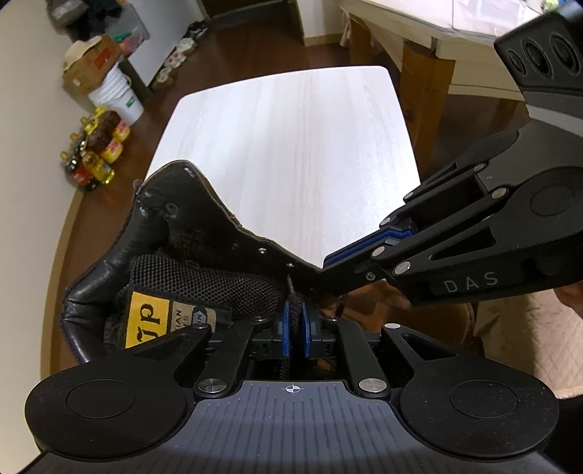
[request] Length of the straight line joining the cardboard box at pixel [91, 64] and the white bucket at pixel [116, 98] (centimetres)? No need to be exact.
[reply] 37 centimetres.
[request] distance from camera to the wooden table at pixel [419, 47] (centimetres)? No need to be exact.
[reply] 38 centimetres.
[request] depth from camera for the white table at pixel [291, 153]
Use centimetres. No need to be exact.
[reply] 34 centimetres.
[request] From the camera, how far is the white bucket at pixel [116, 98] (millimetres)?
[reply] 1469 millimetres.
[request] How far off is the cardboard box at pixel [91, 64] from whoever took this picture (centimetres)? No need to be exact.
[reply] 114 centimetres.
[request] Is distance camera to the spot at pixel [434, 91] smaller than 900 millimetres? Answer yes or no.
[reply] Yes.
